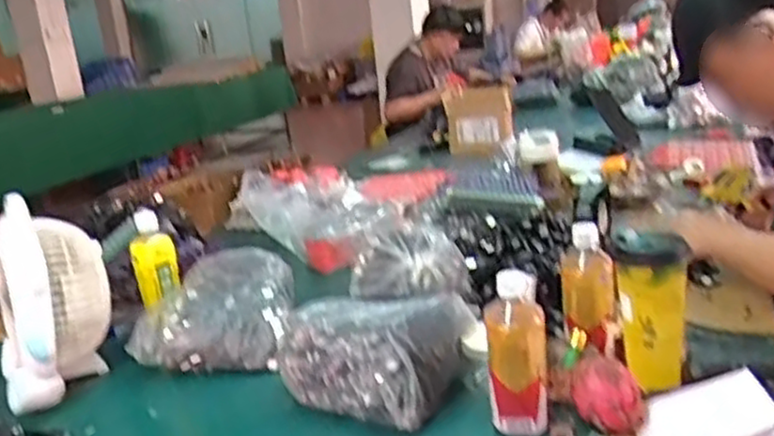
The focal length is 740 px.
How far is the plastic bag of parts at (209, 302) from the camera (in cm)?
114.0
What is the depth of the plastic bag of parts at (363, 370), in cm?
96.7
